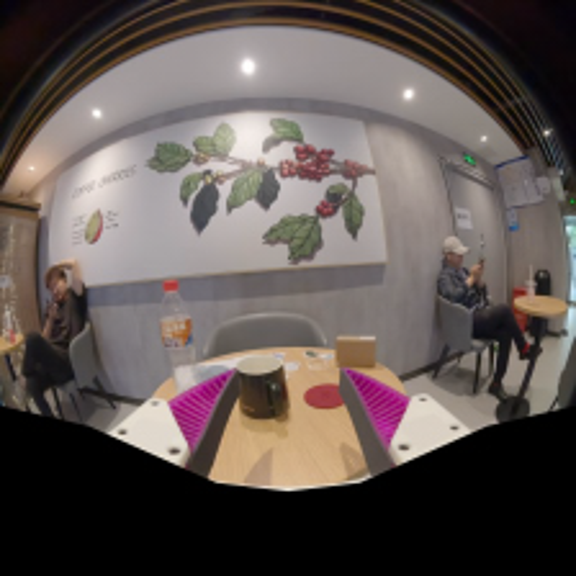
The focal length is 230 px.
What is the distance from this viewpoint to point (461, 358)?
5.884ft

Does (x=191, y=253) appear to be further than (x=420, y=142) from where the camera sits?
No

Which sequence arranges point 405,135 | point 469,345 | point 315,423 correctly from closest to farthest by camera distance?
1. point 315,423
2. point 469,345
3. point 405,135

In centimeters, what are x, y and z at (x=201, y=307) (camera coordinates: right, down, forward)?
(-56.9, 13.5, 140.8)

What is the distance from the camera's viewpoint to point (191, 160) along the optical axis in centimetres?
127.8

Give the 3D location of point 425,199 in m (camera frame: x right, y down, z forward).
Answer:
(1.222, -0.779, 1.616)

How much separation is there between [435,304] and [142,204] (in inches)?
97.76

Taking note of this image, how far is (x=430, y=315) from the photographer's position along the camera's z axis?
1686 millimetres

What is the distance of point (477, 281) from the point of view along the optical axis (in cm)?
136.2

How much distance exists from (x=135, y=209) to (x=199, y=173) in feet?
1.741

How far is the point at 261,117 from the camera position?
132.7 cm

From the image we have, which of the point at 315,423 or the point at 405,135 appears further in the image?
the point at 405,135

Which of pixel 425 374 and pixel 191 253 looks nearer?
pixel 191 253

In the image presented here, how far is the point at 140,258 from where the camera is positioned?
1.277 m

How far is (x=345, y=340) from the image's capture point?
0.535 m

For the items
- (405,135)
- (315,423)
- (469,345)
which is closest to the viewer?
(315,423)

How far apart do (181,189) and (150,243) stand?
41.7 cm

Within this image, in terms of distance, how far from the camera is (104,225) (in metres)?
1.204

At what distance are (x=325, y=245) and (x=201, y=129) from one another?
1269 mm

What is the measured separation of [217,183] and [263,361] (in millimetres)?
1306

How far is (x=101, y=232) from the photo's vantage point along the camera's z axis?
47.41 inches

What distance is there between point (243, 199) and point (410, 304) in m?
1.492

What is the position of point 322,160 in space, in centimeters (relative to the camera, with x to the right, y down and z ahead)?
(24.6, -90.0, 141.5)
